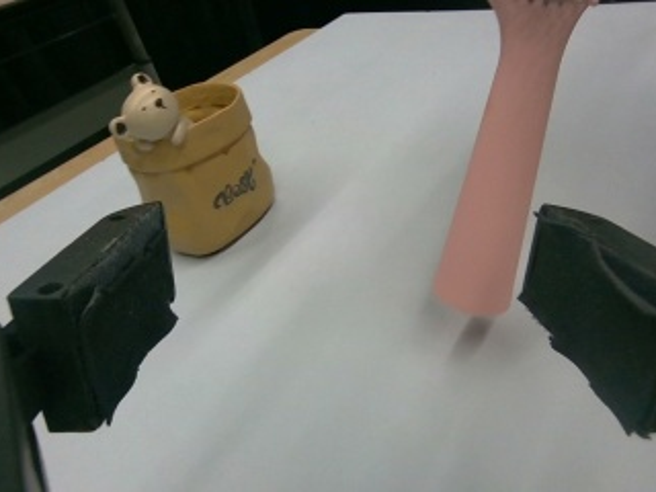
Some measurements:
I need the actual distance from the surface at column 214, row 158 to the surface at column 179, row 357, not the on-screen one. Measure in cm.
It's about 10.7 cm.
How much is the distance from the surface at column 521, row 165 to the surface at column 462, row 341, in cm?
Straight line: 7.8 cm.
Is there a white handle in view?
No.
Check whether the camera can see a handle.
Yes.
